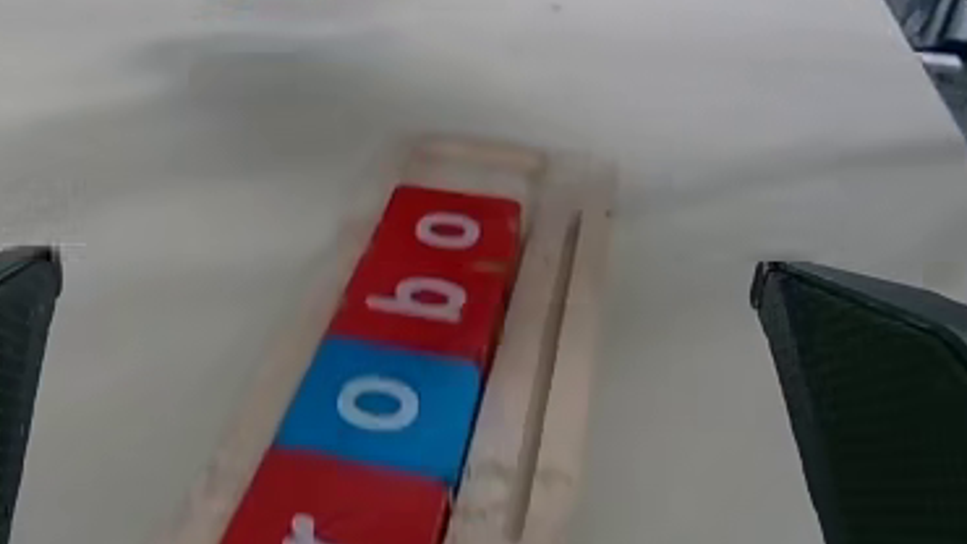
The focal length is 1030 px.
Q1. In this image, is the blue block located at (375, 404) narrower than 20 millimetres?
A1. Nope.

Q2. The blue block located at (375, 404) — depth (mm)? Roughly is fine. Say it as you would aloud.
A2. One hundred seventy-six millimetres.

